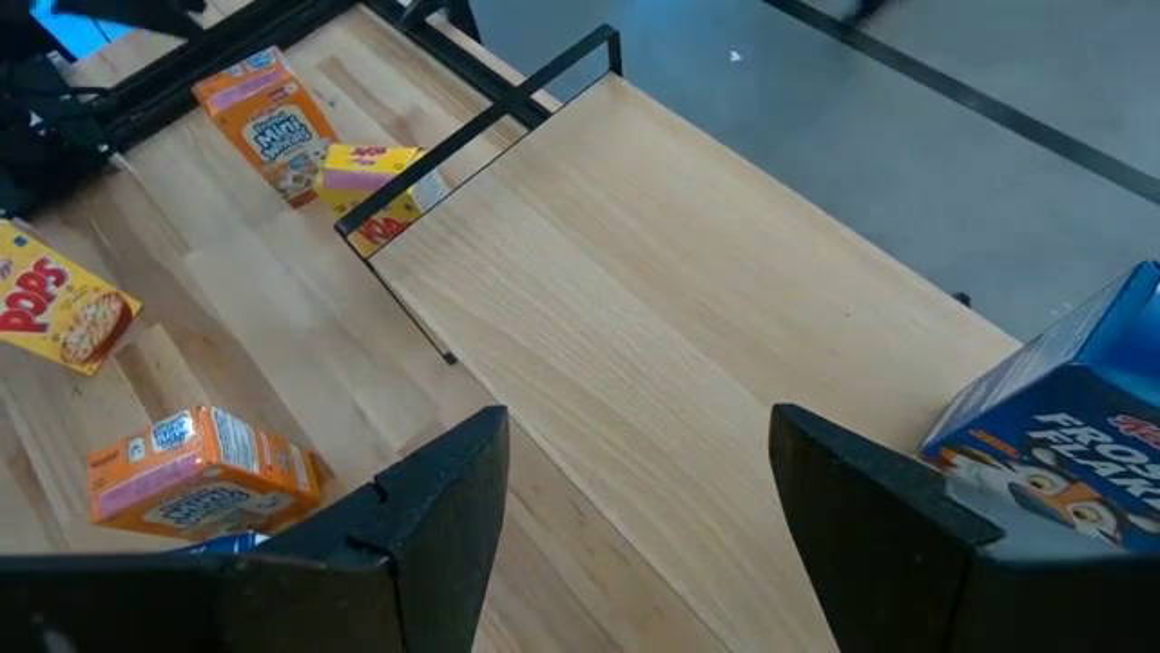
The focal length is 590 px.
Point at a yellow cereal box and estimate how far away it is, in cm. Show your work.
Position in the image: (66, 314)
Endpoints: (20, 345), (71, 262)
Size in the image = sqrt((71 - 20)^2 + (345 - 262)^2) = 97 px
Physical size ≈ 7.1 cm
Distance from the camera = focal length * physical size / size in the image = 590 * 7.1 / 97 = 43.2 cm
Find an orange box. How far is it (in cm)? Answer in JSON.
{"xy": [200, 479], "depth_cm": 32.7}
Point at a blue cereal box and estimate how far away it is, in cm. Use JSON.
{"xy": [1044, 434], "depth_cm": 17.7}
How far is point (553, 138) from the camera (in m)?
0.36
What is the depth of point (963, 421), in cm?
20.7
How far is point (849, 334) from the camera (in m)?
0.29
